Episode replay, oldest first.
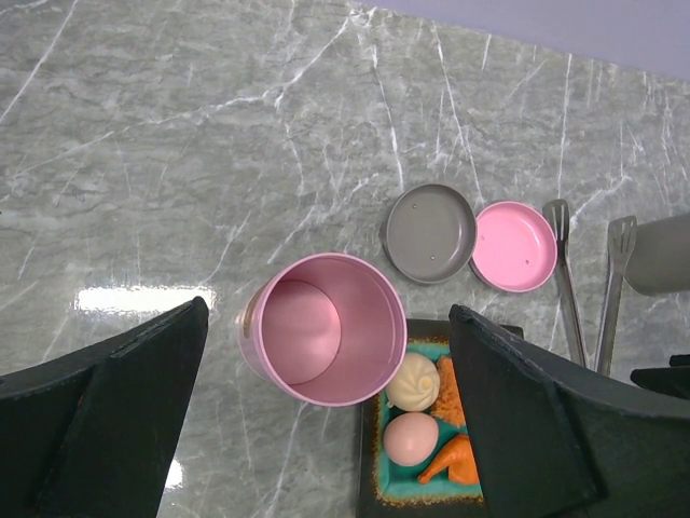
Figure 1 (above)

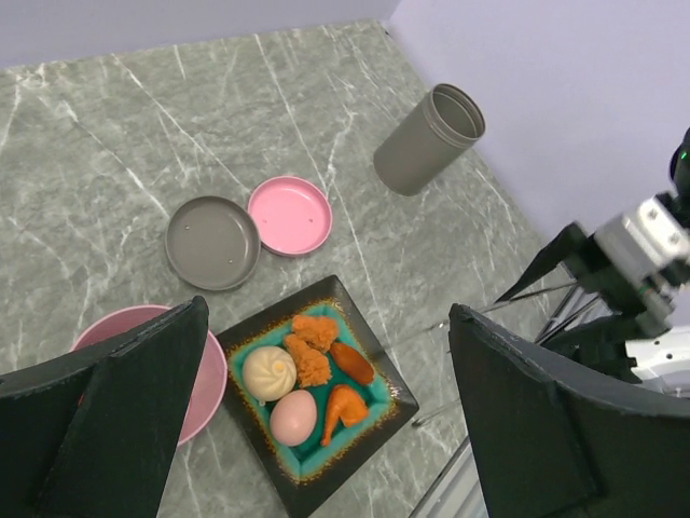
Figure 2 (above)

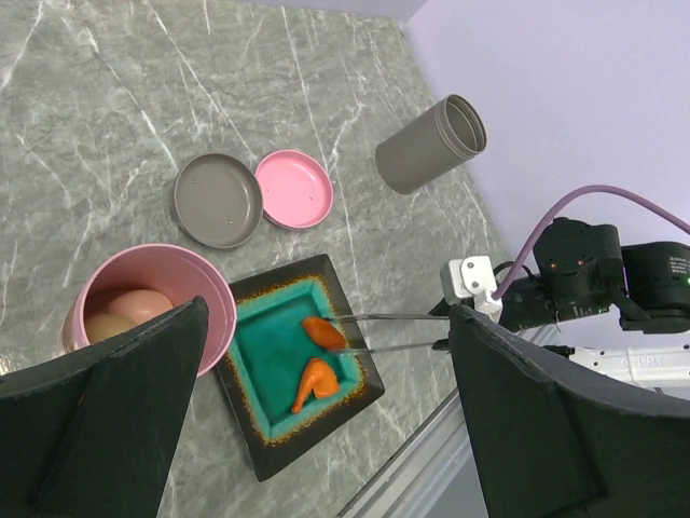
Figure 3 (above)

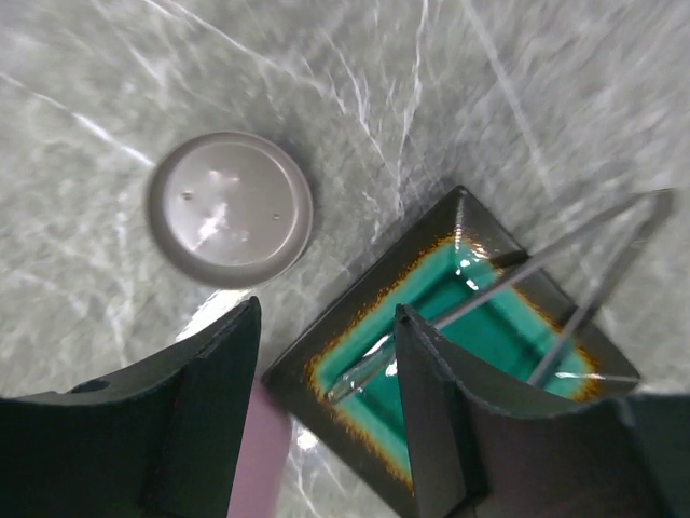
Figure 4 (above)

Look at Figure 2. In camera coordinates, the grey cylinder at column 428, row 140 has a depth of 61.3 centimeters.
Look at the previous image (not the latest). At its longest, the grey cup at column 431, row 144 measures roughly 18.4 centimeters.
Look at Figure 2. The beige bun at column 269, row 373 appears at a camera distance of 44.0 centimeters.
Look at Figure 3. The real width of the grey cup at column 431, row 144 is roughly 9.7 centimeters.
